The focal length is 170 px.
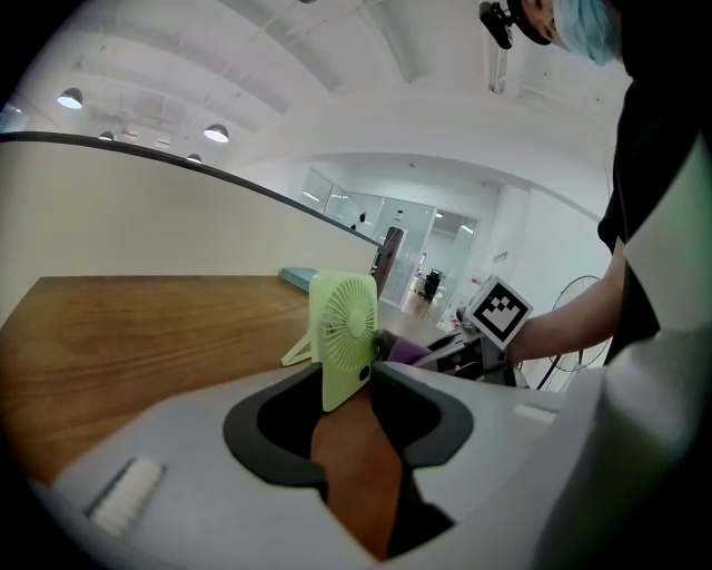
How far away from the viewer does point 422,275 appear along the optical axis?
398.9 cm

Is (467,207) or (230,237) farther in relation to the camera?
(467,207)

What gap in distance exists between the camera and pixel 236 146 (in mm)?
3187

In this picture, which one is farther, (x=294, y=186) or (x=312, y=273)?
(x=294, y=186)

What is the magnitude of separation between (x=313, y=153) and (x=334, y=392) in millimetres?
3158

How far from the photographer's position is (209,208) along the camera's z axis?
32.4 centimetres

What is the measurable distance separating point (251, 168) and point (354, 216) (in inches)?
111.69

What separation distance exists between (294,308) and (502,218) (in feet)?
10.413

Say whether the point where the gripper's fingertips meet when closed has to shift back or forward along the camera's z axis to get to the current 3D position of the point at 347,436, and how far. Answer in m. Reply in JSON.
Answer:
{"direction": "forward", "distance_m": 0.034}

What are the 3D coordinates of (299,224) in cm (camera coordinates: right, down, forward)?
(-19.3, -21.7, 59.5)

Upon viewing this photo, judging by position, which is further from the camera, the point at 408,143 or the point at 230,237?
the point at 408,143

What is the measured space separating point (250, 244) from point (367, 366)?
46.9 cm

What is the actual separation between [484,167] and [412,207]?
7.475 ft

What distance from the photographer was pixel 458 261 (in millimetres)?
3195

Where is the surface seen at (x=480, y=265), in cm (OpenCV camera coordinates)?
(229.4, -29.9, 256.0)

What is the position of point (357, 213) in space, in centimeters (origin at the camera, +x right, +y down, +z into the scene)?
(15.6, -174.1, 403.8)

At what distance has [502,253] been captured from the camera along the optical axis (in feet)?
5.435

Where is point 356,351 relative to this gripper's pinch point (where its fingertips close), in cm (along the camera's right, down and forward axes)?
(-0.1, 3.8, 10.2)

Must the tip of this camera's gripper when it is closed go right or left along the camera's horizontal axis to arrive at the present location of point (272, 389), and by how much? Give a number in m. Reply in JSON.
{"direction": "left", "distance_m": 0.048}

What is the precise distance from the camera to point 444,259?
12.010 ft

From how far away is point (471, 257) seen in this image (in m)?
2.734

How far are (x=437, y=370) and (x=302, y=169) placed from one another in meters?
3.767

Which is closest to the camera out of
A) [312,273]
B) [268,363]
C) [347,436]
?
[347,436]

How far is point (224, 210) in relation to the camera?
1.175ft

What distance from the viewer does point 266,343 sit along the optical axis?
24.8cm

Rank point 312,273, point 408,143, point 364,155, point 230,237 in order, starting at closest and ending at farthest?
point 230,237, point 312,273, point 408,143, point 364,155

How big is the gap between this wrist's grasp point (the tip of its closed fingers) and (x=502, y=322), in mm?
169
